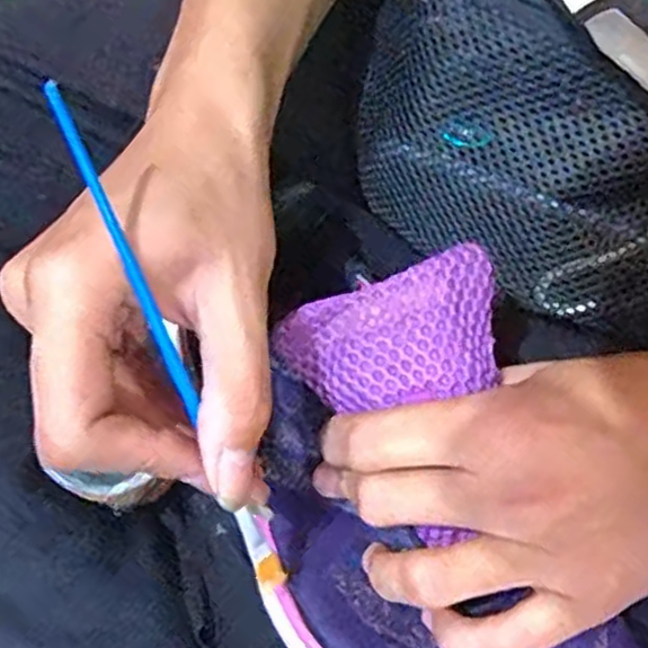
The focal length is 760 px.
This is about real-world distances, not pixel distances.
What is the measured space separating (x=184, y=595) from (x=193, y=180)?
17.2 centimetres

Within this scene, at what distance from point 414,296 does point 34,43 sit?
224mm

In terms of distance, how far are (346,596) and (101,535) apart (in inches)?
4.18

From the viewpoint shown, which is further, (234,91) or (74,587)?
(74,587)

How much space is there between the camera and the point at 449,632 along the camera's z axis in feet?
0.789

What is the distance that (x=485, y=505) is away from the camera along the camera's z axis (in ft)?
0.753

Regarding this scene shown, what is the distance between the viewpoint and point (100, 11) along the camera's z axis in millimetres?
366

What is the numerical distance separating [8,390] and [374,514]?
0.545 feet

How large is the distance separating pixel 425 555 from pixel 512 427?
0.153 feet

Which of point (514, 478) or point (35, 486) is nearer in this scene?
point (514, 478)

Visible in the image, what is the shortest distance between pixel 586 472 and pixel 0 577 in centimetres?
23.1

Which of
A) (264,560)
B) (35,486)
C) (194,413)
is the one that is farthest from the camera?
(35,486)

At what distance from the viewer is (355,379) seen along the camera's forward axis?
260 millimetres

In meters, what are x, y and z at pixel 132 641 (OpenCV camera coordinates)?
(-0.077, 0.127, 0.309)

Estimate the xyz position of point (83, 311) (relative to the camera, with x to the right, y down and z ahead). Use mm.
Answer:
(-65, -3, 208)

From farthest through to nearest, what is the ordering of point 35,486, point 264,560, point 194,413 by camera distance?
point 35,486 > point 264,560 > point 194,413

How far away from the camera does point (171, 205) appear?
0.225 meters

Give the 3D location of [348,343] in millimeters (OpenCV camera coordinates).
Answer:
(9, 7, 261)

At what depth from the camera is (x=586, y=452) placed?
0.744 feet

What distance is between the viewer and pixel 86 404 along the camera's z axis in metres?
0.205

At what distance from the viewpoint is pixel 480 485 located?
9.06 inches

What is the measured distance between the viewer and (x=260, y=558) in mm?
249

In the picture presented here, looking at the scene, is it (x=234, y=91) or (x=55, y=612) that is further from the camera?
(x=55, y=612)
